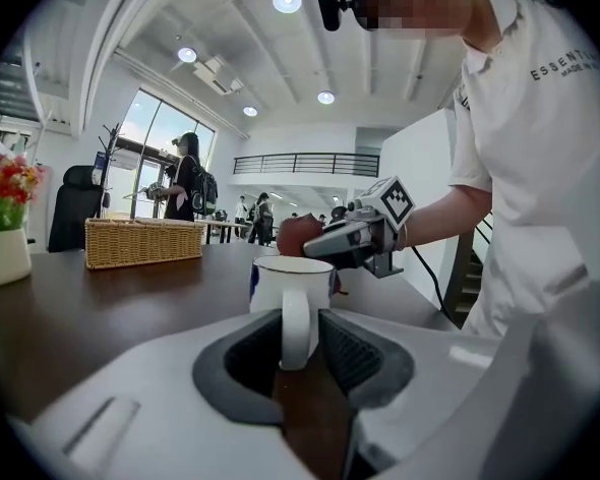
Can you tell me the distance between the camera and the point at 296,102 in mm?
4967

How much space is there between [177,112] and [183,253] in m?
7.427

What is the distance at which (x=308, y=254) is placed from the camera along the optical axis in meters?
0.224

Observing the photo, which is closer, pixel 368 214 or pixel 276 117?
pixel 368 214

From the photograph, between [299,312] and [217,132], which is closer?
[299,312]

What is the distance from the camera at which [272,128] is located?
573.4 centimetres

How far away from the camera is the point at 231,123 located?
5455 mm

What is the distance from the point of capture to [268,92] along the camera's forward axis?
14.689ft

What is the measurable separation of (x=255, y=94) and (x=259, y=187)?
13.211 feet

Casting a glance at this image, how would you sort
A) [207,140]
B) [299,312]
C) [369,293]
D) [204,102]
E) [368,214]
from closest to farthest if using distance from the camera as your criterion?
[299,312], [368,214], [369,293], [204,102], [207,140]

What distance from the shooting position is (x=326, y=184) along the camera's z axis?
16.946ft

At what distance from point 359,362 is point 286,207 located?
7.212 meters

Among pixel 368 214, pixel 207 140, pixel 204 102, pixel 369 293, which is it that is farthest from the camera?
pixel 207 140

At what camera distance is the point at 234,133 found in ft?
19.833

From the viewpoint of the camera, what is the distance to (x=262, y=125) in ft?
19.298

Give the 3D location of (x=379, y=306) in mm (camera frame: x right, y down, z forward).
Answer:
(161, 136, 279)

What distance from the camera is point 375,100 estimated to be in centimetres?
400.4

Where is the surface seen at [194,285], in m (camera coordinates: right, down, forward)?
(-0.204, 0.090, 0.260)

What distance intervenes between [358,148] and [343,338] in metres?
5.943

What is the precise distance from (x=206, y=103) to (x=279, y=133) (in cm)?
327.9

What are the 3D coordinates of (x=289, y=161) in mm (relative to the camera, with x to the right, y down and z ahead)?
(-427, -3129, 5638)

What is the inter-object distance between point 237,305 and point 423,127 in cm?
242.2

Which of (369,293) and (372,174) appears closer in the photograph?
(369,293)
